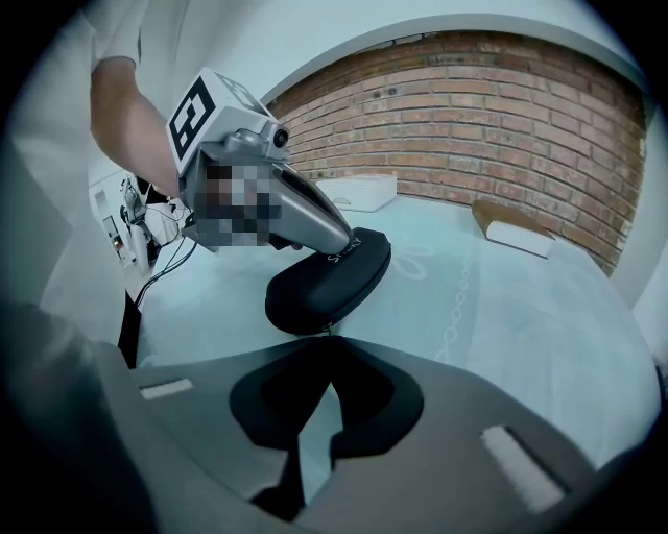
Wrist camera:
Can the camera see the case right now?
yes
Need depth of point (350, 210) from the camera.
~45.1 cm
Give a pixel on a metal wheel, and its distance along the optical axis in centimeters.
no metal wheel in view
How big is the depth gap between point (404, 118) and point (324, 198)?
~32.5 cm
